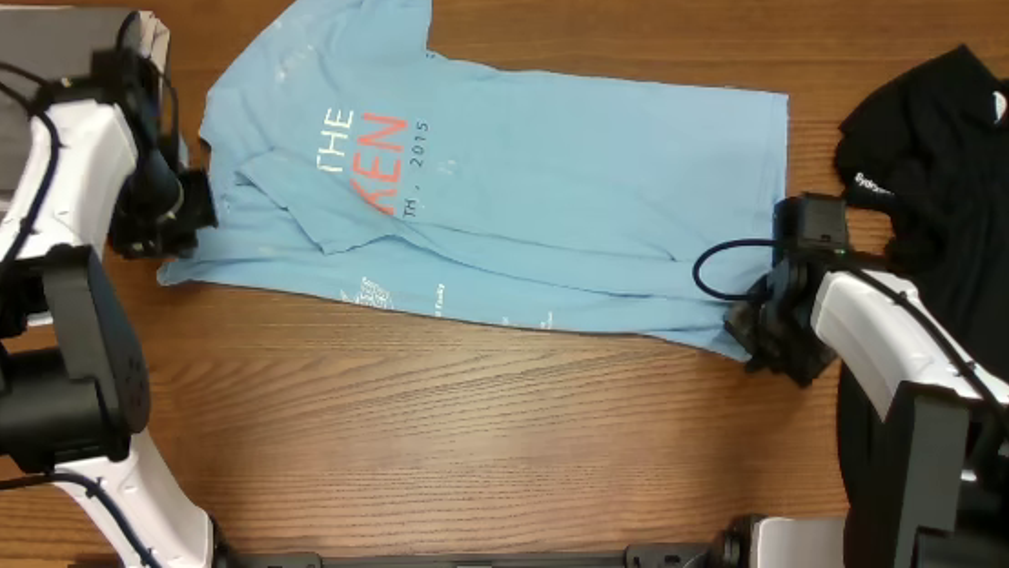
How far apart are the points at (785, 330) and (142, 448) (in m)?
0.538
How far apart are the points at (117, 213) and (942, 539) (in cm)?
70.4
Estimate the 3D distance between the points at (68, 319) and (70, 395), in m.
0.049
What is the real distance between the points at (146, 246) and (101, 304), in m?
0.321
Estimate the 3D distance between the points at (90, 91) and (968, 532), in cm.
63.7
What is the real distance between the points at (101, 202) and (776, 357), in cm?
62.7
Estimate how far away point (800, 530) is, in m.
0.615
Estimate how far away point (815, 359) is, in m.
0.802
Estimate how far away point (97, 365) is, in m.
0.485
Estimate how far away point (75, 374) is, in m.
0.485
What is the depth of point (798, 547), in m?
0.612
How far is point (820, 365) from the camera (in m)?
0.800
